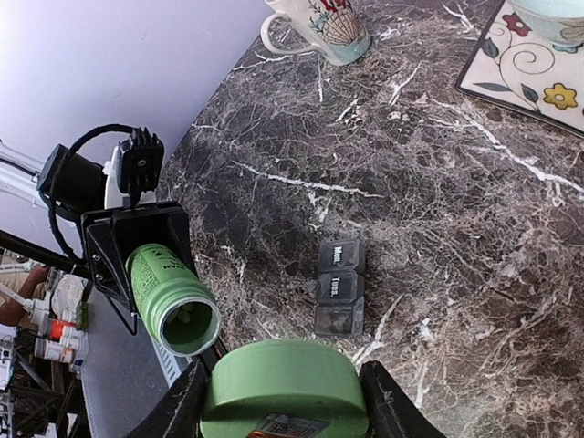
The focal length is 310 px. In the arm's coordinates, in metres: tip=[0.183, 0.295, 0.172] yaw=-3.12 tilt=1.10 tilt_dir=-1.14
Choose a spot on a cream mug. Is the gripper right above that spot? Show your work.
Cream mug: at (329, 23)
Spot straight below the gripper: (284, 378)
Error right in the image ~ 0.004 m
Error up in the image ~ 0.381 m
Image right, in the arm's axes = (cos(yaw), sin(yaw)) = (cos(-3.12), sin(-3.12)) = (-1.000, -0.022)
Image up, in the arm's axes = (-sin(yaw), cos(yaw)) = (0.022, -1.000)
Move = error right * image right + error up * image up = 0.004 * (-1.000, -0.022) + 0.381 * (0.022, -1.000) = (0.004, -0.381) m
Target = tip + move = (0.183, 0.295) + (0.004, -0.381) = (0.187, -0.086) m
Length of the move = sqrt(0.004**2 + (-0.381)**2) = 0.381 m
Lined up (within 0.02 m)? 0.381 >= 0.02, so no
